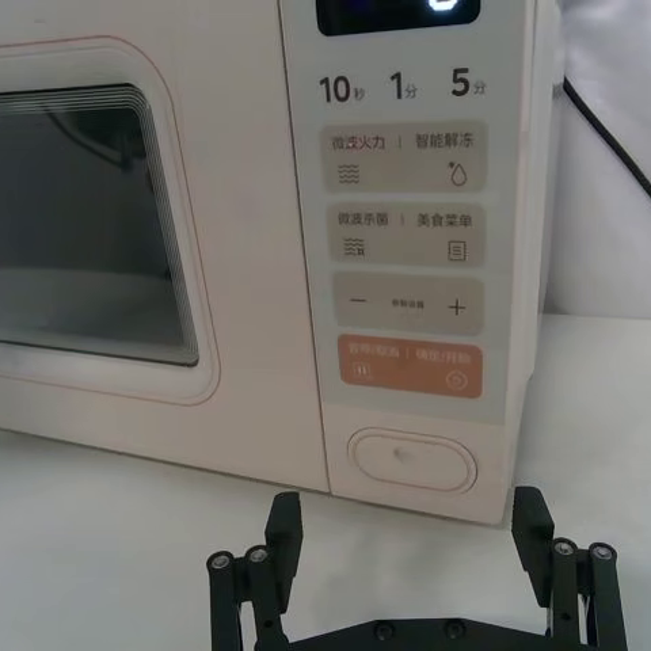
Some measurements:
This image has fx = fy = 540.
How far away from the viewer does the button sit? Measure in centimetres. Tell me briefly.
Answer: Looks like 22.6 centimetres.
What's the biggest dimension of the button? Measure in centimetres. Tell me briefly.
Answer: About 5.6 centimetres.
